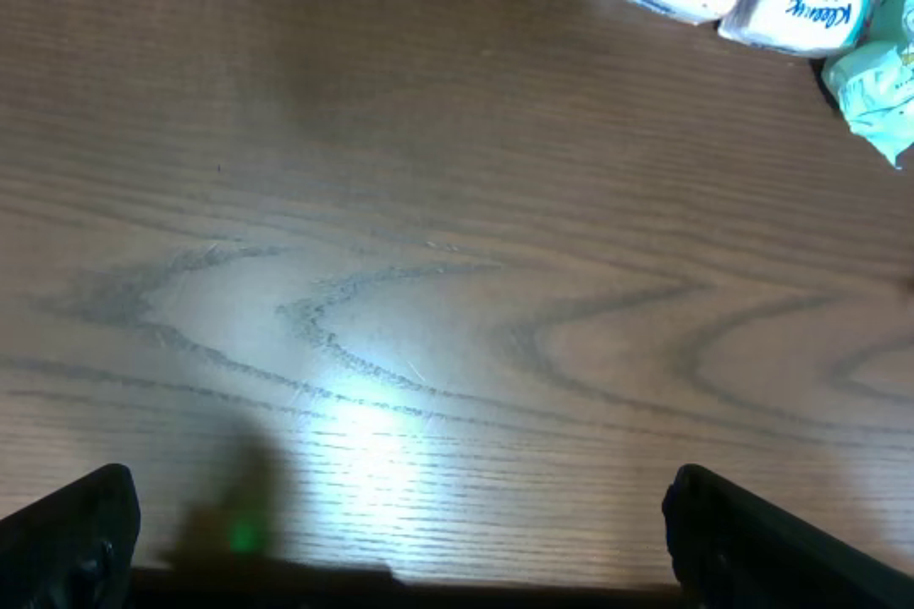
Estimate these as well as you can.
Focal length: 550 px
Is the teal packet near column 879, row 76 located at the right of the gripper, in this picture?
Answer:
Yes
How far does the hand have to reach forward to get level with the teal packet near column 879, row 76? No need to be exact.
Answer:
That'd be 20 cm.
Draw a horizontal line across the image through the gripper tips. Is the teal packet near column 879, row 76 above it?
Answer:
Yes.
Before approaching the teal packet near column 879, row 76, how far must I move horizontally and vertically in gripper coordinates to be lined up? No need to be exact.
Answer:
It's 22 cm right and 6 cm up.
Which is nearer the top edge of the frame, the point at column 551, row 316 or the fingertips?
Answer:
The point at column 551, row 316 is closer to the top edge than the fingertips.
